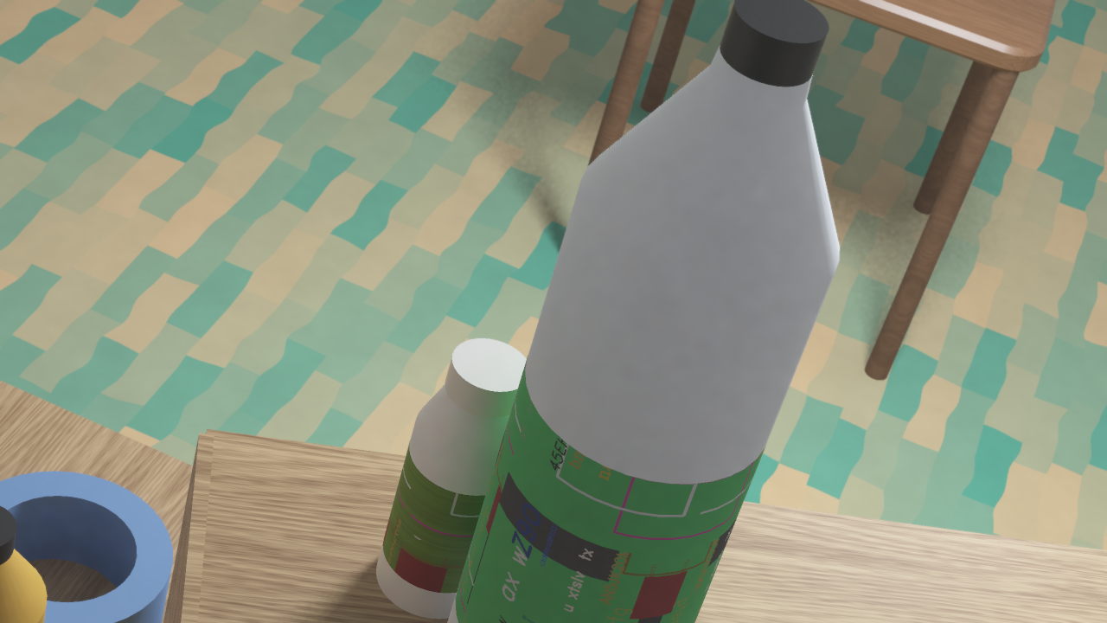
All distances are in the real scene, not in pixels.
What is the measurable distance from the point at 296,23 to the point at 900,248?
2.720ft

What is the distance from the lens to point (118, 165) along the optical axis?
254.9 cm

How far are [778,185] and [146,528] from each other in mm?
581

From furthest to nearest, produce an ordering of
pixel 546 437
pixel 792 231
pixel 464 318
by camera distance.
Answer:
pixel 464 318
pixel 546 437
pixel 792 231

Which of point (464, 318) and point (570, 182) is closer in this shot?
point (464, 318)

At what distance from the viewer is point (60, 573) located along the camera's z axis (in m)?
1.195

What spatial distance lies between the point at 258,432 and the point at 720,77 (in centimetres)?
163.0

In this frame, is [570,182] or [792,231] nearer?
[792,231]

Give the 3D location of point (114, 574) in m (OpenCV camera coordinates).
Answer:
(-0.236, 0.141, 1.193)

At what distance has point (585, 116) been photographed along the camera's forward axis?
286.5 cm

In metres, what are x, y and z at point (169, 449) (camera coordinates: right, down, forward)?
(-0.383, 0.137, 2.209)

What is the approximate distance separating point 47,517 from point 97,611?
85mm

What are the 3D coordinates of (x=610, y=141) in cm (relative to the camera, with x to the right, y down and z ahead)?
(6.4, -19.2, 249.9)

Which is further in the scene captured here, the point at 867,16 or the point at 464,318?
the point at 464,318

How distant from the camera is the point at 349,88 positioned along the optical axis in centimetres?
278.5

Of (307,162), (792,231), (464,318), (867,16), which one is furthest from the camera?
(307,162)

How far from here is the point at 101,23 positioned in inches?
108.89

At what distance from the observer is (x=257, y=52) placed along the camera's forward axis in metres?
2.799

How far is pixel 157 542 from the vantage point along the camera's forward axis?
3.815 ft

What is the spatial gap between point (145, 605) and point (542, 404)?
1.475 ft

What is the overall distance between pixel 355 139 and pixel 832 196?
24.52 inches

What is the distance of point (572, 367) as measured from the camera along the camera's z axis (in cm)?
72.5

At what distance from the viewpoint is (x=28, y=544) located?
46.74 inches
